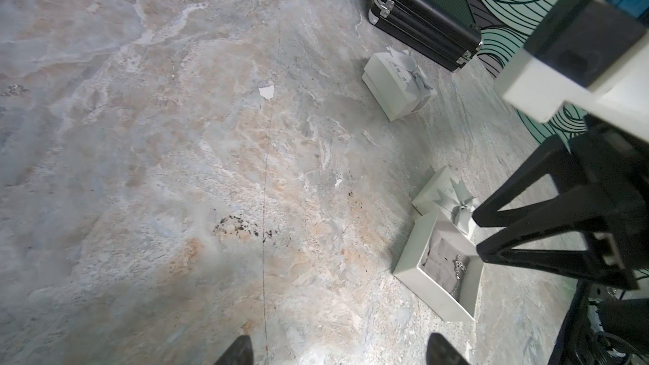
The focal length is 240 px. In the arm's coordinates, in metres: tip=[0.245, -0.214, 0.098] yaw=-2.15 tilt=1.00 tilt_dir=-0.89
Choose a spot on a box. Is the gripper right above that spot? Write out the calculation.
Box: pixel (455, 310)
Where the gripper would land: (283, 339)
Offset right in the image: about 0.154 m
Offset up in the image: about 0.020 m
Image right, in the arm's axes = (cos(yaw), sin(yaw)) = (cos(-2.15), sin(-2.15)) = (-0.547, -0.837)
Image up, in the arm's axes = (-sin(yaw), cos(yaw)) = (0.837, -0.547)
Move = offset right * image right + offset up * image up = 0.154 * (-0.547, -0.837) + 0.020 * (0.837, -0.547) = (-0.067, -0.140) m
Goal = tip + move = (0.245, -0.214) + (-0.067, -0.140) = (0.178, -0.354) m
Distance to move = sqrt((-0.067)^2 + (-0.140)^2) = 0.155 m
Lined up (within 0.02 m)? 0.155 >= 0.02, so no
